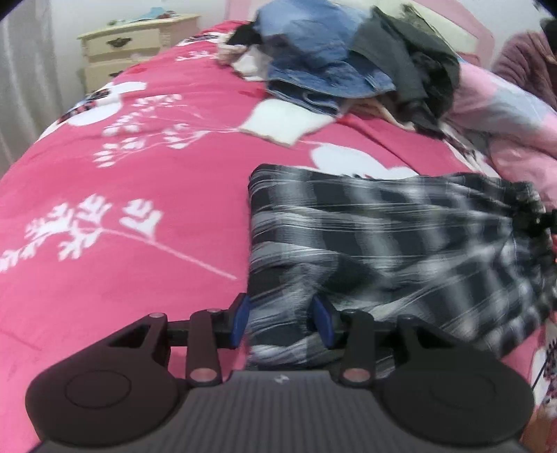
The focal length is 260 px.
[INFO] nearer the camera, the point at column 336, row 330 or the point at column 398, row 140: The point at column 336, row 330
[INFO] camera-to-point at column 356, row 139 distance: 371 mm
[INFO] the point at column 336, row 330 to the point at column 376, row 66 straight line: 473 mm
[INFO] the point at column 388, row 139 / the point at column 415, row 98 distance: 140 mm
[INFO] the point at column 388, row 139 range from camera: 387 mm
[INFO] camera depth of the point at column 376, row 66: 374 mm
